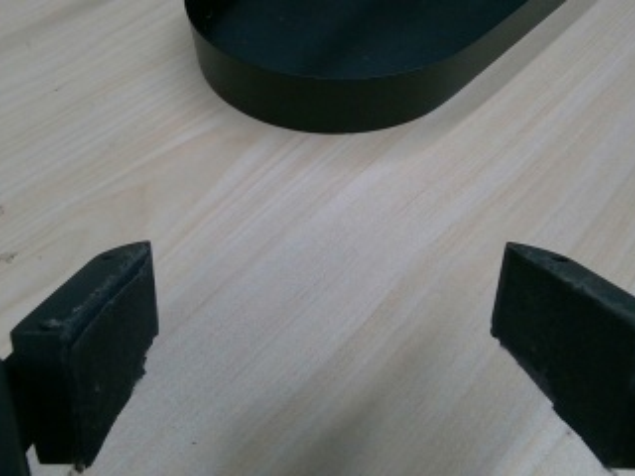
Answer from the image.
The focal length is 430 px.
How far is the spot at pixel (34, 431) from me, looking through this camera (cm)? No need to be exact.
Approximately 6 centimeters.
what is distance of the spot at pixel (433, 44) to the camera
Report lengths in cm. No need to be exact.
Approximately 24 centimeters.
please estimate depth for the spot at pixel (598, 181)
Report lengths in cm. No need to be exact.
Approximately 19 centimeters.
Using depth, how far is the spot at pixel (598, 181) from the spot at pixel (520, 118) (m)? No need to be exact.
Approximately 0.04 meters.
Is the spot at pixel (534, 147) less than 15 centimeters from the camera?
No.
